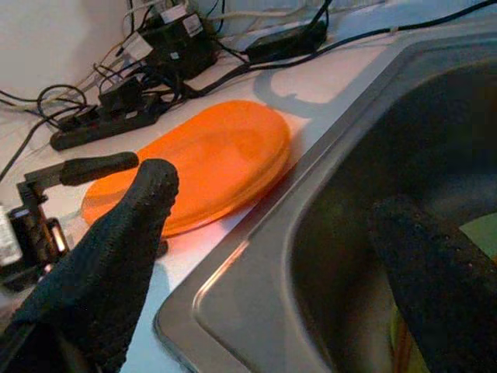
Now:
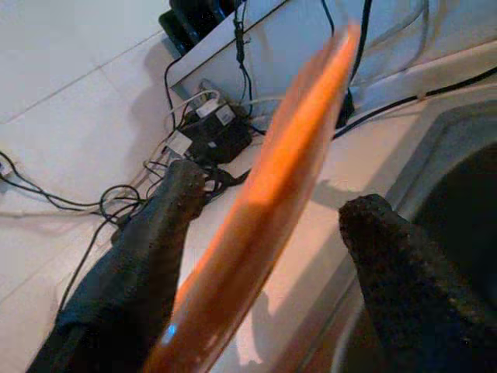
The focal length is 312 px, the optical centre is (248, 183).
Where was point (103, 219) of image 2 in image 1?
[40, 119]
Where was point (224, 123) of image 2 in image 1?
[190, 35]
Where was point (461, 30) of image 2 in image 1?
out of view
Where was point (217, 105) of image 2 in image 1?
[185, 12]
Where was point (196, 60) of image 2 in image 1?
out of view
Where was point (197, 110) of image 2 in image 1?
[162, 14]
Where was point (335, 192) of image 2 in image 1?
[300, 105]
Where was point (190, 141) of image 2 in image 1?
[151, 48]
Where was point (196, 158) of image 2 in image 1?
[156, 67]
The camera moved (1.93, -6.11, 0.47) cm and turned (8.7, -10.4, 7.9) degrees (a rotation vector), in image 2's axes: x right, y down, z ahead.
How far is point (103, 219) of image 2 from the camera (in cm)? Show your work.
In image 1: (40, 119)
Lens distortion: small
Corrected for the turn = (40, 119) rotated by (-8.7, 10.4, -7.9) degrees = (113, 193)
Parallax in y = 193 - 219 = -26 px
Pixels from centre = 193 - 183 = 10 px
Depth = (focal length * move down - pixels from centre * move ahead) / parallax = (312 * (-6.11) - 10 * 0.47) / (-26) = (-1906.32 - 4.7) / (-26) = -1911.02 / (-26) = 73.5 cm
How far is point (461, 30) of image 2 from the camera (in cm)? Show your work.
In image 1: out of view, so can't triangulate
Estimated depth ~ 35.2 cm
